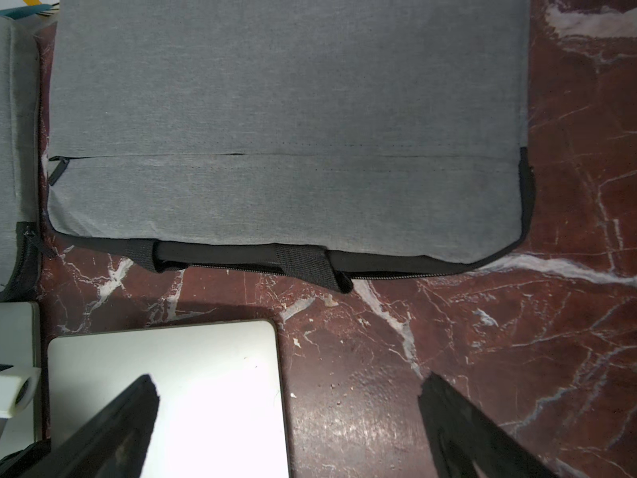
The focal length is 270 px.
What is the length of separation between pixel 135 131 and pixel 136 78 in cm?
4.4

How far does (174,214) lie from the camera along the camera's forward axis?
20.4cm

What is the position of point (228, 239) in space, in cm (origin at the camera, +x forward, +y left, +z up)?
(19.3, 6.8, 0.0)

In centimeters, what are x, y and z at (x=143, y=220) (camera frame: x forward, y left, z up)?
(20.9, 14.7, 1.5)

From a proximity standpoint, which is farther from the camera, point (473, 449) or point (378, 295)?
point (378, 295)

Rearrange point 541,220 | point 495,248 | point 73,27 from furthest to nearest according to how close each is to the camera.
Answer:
point 73,27
point 541,220
point 495,248

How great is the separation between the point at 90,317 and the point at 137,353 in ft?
0.290

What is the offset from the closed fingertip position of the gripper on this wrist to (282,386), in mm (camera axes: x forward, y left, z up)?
(126, 20, -64)

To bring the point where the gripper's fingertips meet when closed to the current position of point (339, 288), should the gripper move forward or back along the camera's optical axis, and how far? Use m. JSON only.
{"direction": "forward", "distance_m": 0.092}

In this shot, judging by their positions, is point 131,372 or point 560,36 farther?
point 131,372

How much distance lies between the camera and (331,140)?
189 millimetres

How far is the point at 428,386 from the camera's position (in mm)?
96

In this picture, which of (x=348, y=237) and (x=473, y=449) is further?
(x=348, y=237)

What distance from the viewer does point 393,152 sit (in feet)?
0.597

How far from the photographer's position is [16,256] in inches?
10.11

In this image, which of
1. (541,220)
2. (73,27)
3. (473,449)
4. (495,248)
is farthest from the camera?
(73,27)

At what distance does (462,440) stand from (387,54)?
0.199 metres

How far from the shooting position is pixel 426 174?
17.7 cm

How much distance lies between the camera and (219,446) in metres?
0.223

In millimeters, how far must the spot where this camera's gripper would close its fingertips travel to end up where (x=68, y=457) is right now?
61

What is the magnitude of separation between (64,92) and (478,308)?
0.395 m

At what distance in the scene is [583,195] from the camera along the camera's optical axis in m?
0.193

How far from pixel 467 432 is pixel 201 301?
0.220 meters

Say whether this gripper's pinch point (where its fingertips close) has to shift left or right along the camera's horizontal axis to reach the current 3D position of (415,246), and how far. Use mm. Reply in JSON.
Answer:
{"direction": "right", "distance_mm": 69}

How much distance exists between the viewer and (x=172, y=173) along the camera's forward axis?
0.205 meters

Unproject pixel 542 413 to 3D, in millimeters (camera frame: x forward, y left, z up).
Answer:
(193, -143, -105)

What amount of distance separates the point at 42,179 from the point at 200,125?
0.810 feet
